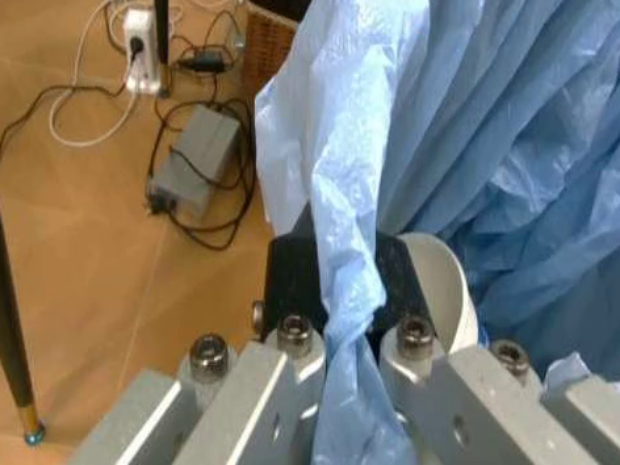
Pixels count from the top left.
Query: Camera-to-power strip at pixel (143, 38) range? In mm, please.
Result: about 1102 millimeters
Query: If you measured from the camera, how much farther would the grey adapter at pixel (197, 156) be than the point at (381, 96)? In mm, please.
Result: about 946 millimeters
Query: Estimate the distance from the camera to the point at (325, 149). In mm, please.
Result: about 94 millimeters
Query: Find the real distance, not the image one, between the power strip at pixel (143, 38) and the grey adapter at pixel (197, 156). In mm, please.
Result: about 298 millimeters
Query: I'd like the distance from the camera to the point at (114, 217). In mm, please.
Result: about 978 millimeters
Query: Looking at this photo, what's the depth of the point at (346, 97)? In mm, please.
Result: about 96 millimeters
